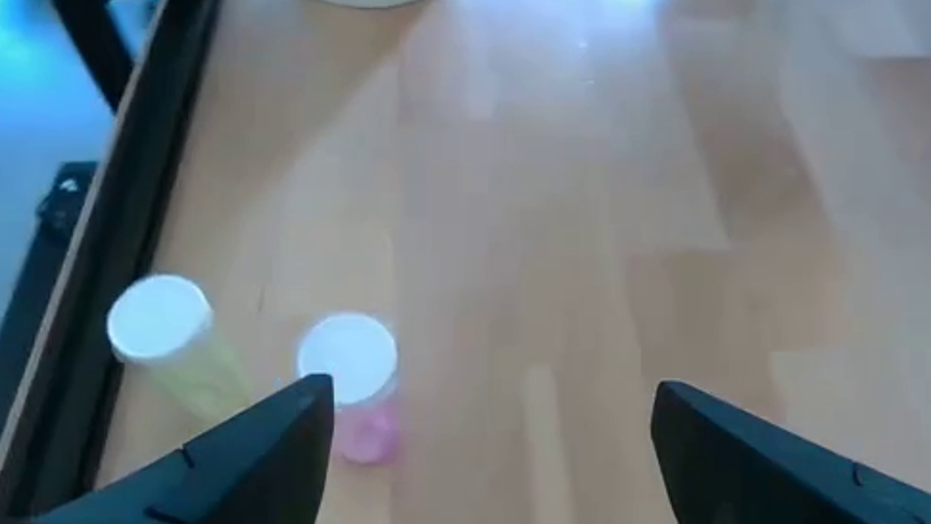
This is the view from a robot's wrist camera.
Q: Grasp planning: width of the white cap seen at (158,319)?
A: 5 centimetres B: 3 centimetres
A: B
Q: Can you tell how far the pink bottle is from the camera?
A: 26 centimetres B: 11 centimetres C: 17 centimetres D: 7 centimetres
A: C
Q: Please estimate how far the white cap seen at (158,319) lies from the pink bottle seen at (346,350).
A: 5 centimetres B: 3 centimetres
A: A
